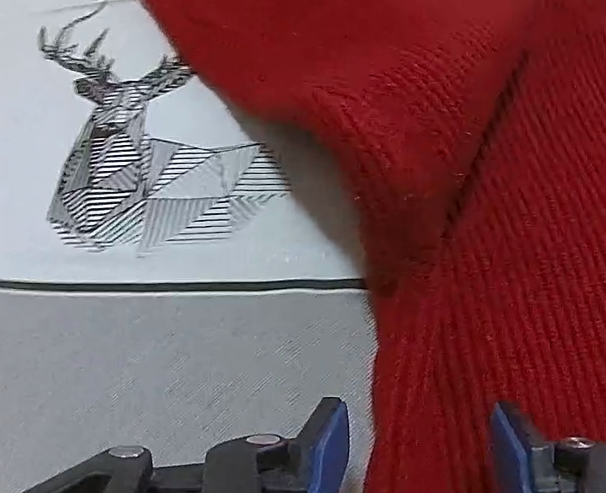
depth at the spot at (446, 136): 27 centimeters
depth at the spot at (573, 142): 30 centimeters
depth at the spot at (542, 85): 32 centimeters
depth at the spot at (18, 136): 37 centimeters
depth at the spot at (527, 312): 25 centimeters
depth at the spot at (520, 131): 31 centimeters
